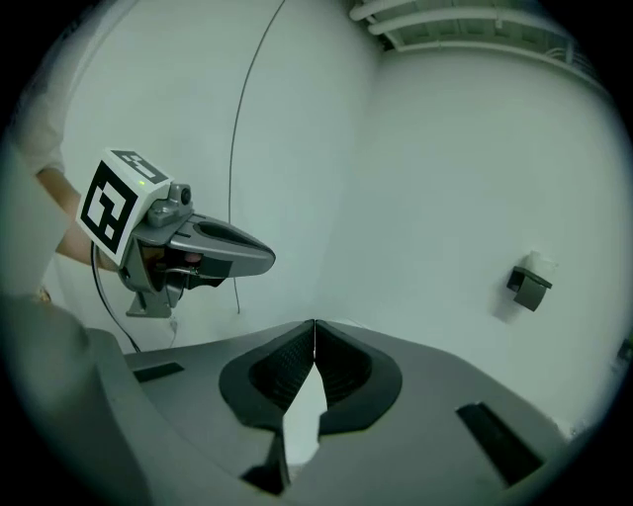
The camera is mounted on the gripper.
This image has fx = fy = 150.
In camera coordinates, the surface at column 343, row 255 has a depth of 38 in.
In camera coordinates, the surface at column 283, row 285 has a depth of 34 in.
In camera coordinates, the surface at column 441, row 280 has a depth of 23 in.
